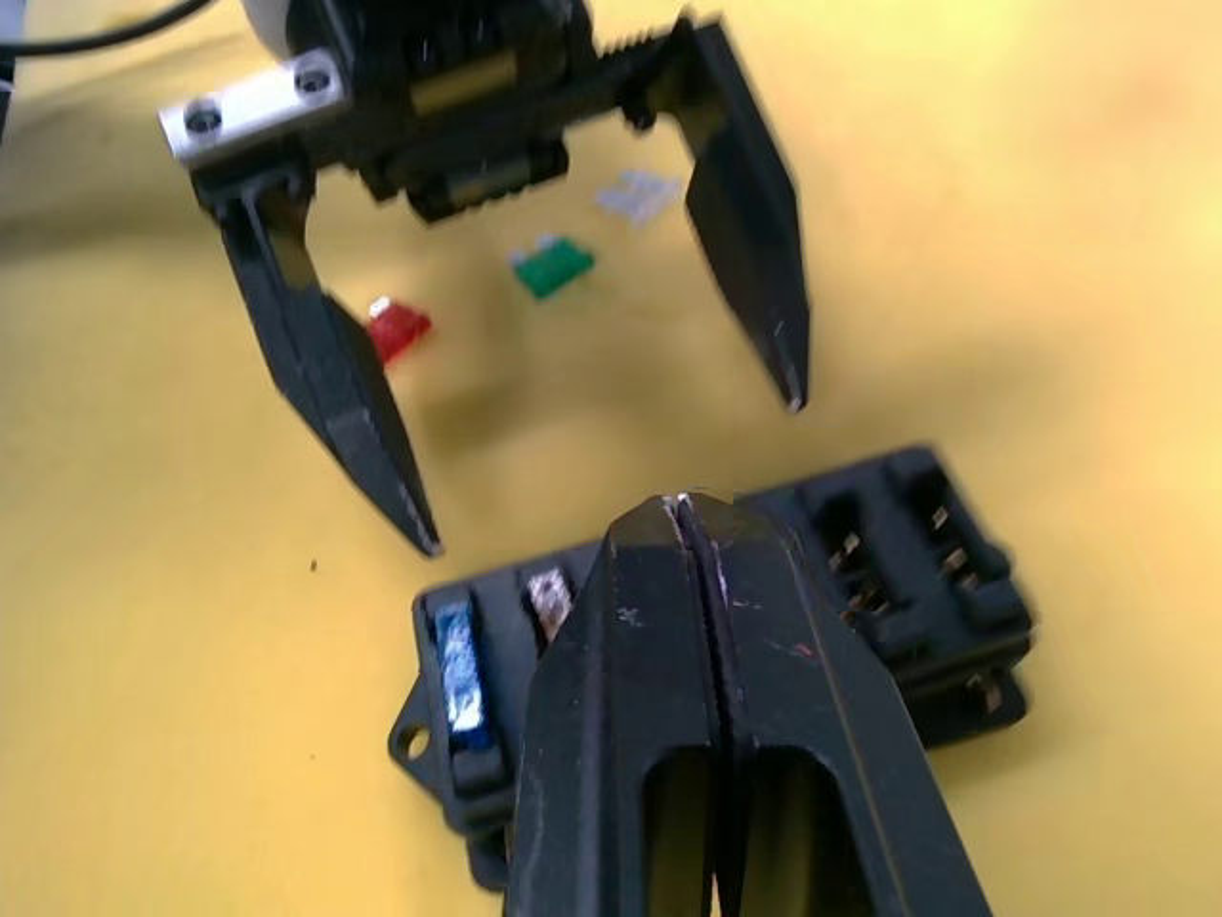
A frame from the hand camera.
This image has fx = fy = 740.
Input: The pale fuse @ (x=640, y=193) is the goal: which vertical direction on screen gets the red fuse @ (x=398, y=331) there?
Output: up
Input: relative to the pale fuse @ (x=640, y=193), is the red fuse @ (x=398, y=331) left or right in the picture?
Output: left
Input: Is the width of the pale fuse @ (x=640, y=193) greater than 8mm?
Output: yes
